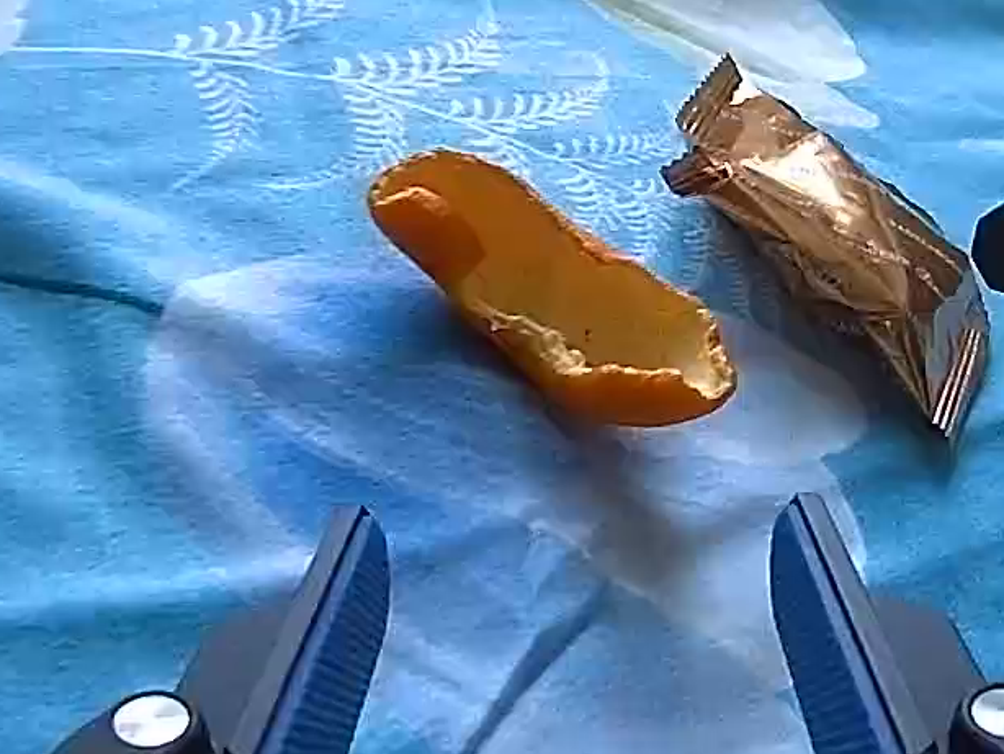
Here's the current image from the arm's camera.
Prompt: From the camera's spot, on which side of the orange peel at pixel (615, 342) should I tell someone to look for the brown foil snack wrapper at pixel (852, 247), right or left?
Response: right

Prompt: Splitting the picture with one vertical line so the orange peel at pixel (615, 342) and the brown foil snack wrapper at pixel (852, 247) land on different sides, which side gets the orange peel at pixel (615, 342): right or left?
Response: left

